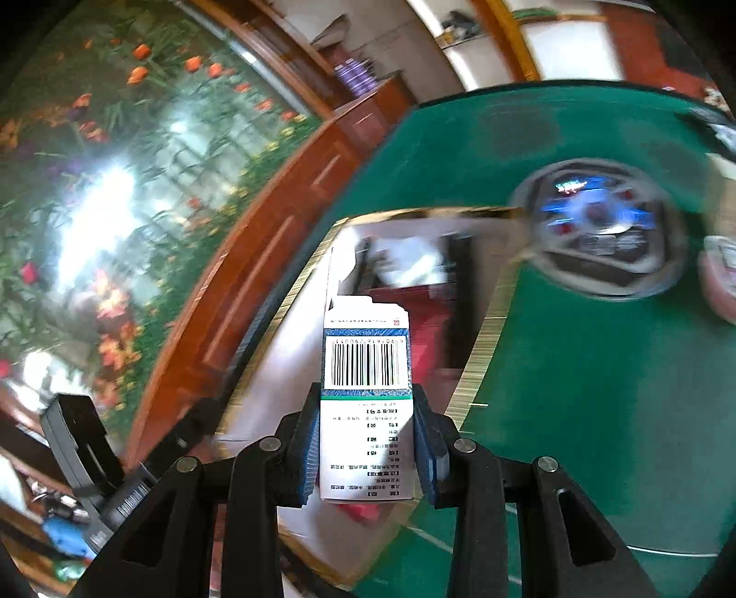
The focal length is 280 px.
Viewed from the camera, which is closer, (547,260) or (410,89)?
(547,260)

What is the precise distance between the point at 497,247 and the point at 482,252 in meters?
0.01

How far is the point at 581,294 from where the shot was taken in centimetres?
16.6

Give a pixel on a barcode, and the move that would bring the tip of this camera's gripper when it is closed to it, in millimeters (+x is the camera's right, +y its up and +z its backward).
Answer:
[366, 368], offset (0, 16, 21)

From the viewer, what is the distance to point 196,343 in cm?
87.8

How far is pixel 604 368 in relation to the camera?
0.13 m

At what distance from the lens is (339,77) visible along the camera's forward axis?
3.474ft

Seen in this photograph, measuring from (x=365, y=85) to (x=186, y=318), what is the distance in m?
1.38

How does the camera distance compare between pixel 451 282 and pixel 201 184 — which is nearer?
pixel 451 282

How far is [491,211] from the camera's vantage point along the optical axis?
0.22m

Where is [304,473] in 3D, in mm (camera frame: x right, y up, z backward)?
(-17, -45, -70)

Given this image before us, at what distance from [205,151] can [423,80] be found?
1244 millimetres

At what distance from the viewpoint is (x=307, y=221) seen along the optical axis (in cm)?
114.7

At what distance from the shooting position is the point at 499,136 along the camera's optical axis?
314 millimetres

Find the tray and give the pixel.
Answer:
(479, 364)

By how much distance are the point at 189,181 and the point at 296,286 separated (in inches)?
36.09

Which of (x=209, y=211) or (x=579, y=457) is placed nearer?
(x=579, y=457)

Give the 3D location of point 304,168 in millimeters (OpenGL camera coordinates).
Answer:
(-259, 639, -1081)

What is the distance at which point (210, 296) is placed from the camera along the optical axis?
0.89 metres

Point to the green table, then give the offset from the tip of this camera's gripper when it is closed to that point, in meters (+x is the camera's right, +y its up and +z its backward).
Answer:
(598, 391), offset (0.149, -0.012, -0.001)
